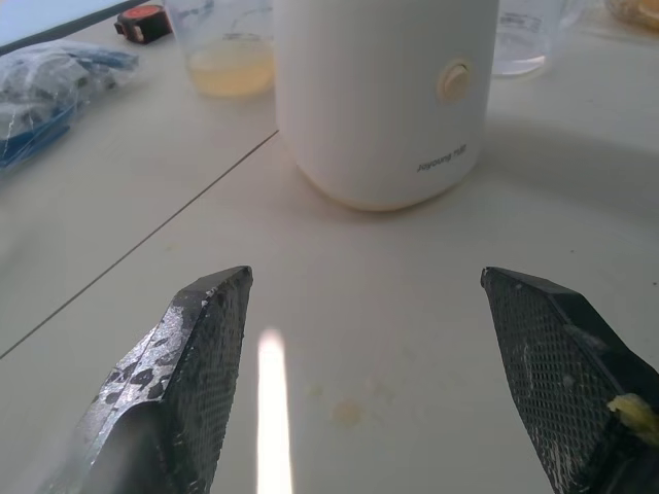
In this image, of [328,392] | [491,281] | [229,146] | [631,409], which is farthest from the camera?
[229,146]

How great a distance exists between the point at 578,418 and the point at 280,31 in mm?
220

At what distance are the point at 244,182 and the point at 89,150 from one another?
15.5 cm

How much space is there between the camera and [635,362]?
6.1 cm

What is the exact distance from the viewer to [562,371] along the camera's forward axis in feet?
0.224

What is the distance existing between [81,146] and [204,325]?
1.165ft

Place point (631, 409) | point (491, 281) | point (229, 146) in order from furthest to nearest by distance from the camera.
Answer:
1. point (229, 146)
2. point (491, 281)
3. point (631, 409)

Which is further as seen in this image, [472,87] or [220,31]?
[220,31]

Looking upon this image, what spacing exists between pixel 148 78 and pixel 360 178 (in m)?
0.313

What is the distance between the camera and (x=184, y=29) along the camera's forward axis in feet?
1.135

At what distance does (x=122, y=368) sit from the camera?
0.063 meters

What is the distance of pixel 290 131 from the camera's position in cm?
25.6

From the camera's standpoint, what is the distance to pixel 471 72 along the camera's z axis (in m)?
0.217

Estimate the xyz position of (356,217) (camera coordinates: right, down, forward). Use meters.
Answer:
(0.021, -0.020, 0.264)

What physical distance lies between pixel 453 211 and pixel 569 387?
0.204 metres

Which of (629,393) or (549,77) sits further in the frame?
(549,77)

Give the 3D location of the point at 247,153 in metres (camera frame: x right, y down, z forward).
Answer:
(-0.061, -0.075, 0.324)

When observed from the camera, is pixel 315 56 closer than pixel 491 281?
No

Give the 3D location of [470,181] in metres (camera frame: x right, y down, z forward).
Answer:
(0.100, -0.046, 0.279)

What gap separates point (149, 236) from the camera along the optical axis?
273 millimetres

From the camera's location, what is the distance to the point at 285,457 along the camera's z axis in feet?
0.563

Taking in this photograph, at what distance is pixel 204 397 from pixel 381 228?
0.650 ft

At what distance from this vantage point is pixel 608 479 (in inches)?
2.33
